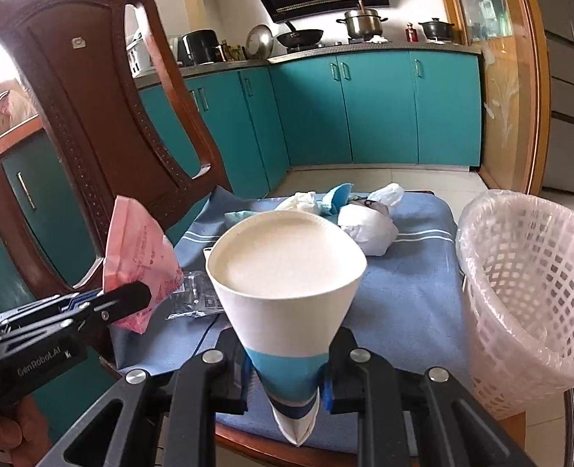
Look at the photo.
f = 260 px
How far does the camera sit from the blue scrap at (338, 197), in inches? The depth is 11.9 inches.
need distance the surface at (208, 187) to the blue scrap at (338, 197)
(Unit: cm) Just about 26.3 centimeters.
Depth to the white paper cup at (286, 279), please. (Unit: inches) Its depth is about 3.1 inches.
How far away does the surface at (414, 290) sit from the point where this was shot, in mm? 246 millimeters.
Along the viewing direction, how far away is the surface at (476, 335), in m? About 0.195 meters from the camera.
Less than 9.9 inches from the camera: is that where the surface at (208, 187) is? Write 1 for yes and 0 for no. 0
